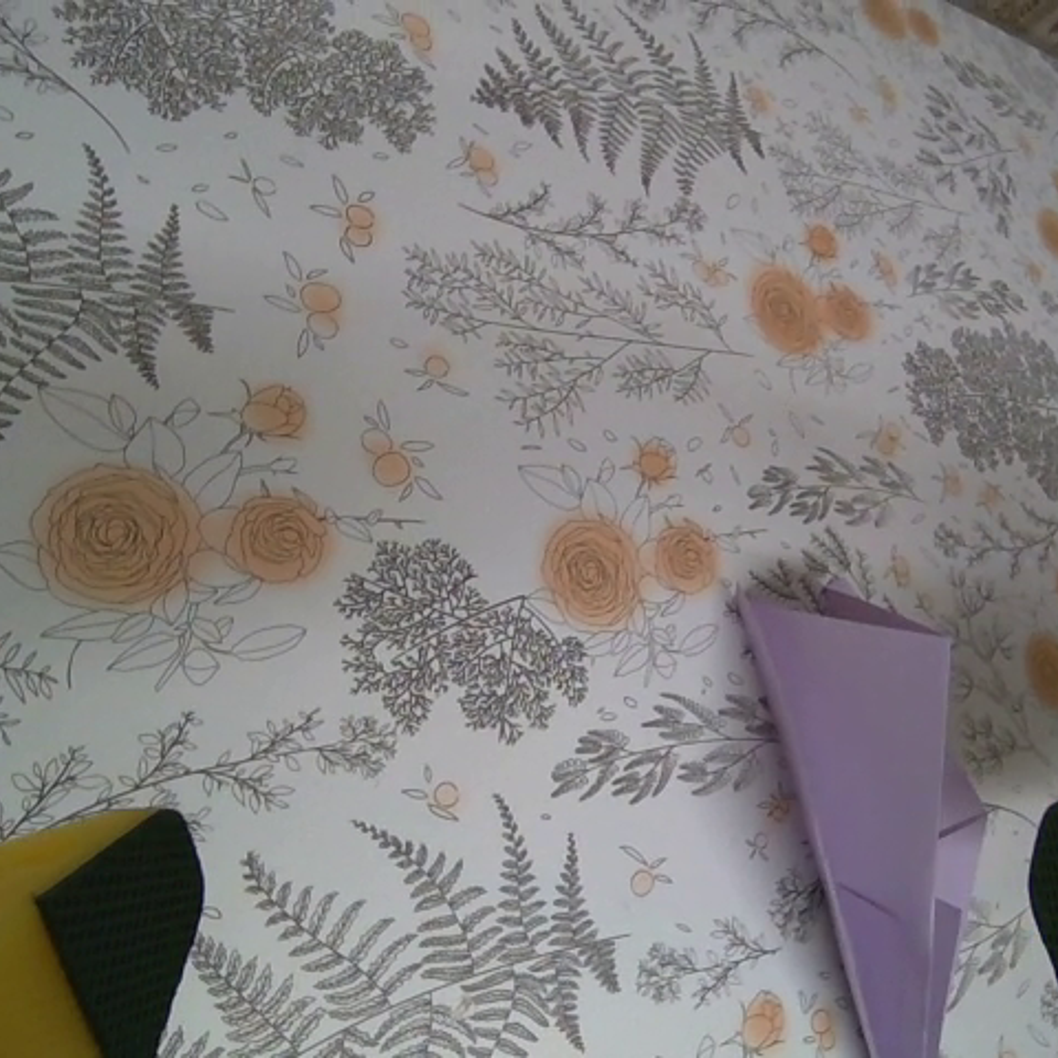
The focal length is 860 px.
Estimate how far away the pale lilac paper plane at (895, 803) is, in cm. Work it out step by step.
Physical span ≈ 15.0 cm
Edge pixels: (832, 585), (947, 981)
Apparent span = √((947 - 832)² + (981 - 585)²) = 412 px
Depth = focal length × physical span / apparent span = 860 × 15.0 / 412 = 31.3 cm
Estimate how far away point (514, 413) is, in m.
0.305
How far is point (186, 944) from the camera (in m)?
0.093
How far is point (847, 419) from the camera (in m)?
0.397
